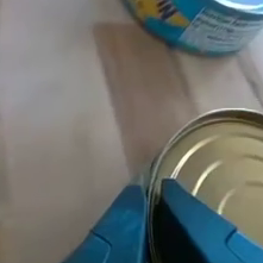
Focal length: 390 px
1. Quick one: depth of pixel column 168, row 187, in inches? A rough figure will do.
Depth: 4 inches.
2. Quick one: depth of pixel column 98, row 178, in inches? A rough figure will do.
Depth: 5 inches.
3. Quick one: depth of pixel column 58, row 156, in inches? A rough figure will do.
Depth: 5 inches.
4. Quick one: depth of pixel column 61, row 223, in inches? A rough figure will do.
Depth: 4 inches.
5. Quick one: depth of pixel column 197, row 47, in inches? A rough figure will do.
Depth: 6 inches.
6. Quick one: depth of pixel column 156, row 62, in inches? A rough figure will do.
Depth: 6 inches.
